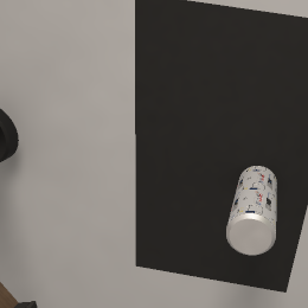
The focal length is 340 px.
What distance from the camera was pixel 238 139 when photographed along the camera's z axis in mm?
440

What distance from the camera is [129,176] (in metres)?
0.52

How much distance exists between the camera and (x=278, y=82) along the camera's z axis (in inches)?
15.61

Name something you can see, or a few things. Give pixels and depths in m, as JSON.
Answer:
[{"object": "can", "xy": [253, 212], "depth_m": 0.330}]

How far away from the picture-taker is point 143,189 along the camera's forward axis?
0.52 metres

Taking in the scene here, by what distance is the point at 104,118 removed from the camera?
0.50 meters

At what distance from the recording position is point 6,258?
0.66 metres

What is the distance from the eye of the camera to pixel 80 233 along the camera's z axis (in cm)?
58.8
